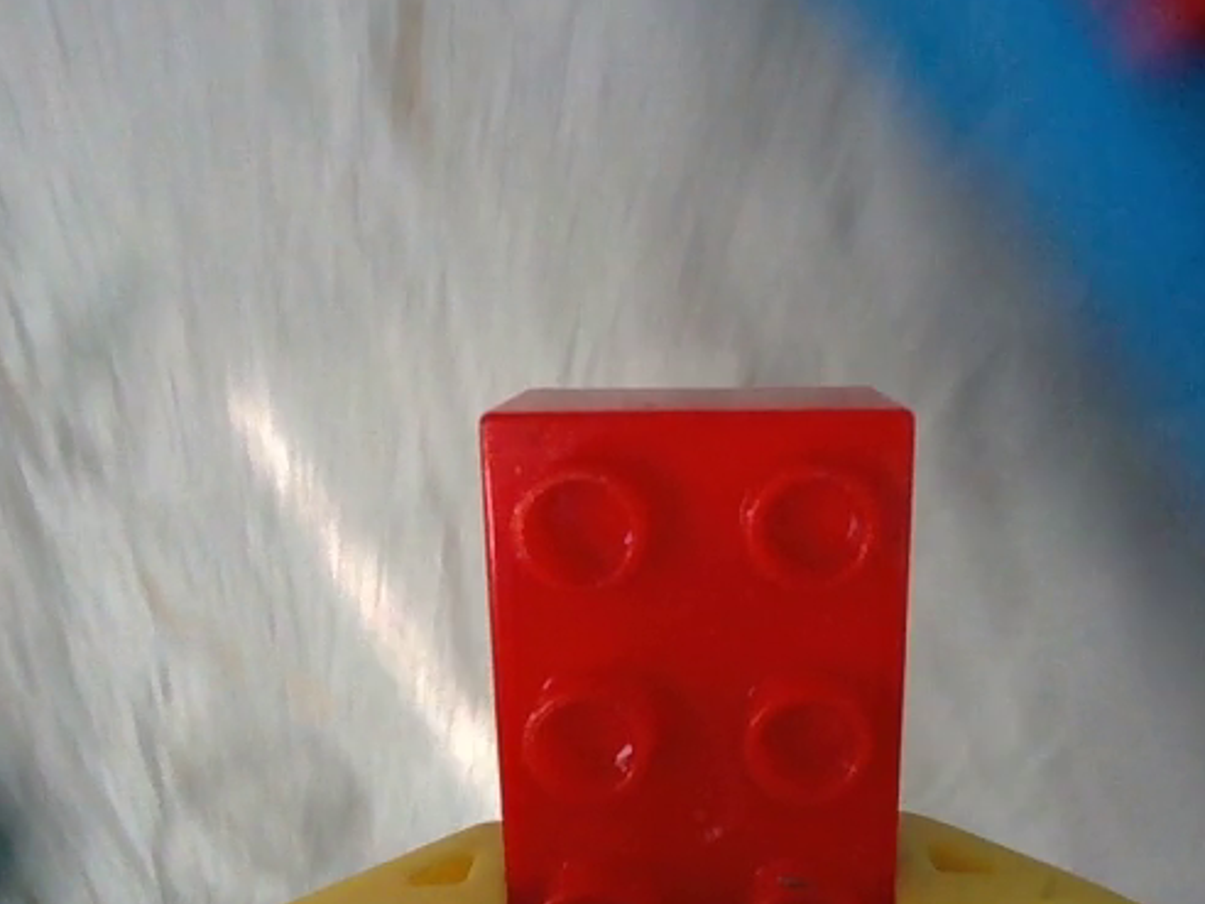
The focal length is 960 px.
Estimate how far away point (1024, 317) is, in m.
0.169
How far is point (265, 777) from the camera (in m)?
0.185
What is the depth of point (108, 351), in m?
0.182
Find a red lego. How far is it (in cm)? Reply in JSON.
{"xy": [699, 547], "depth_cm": 6.6}
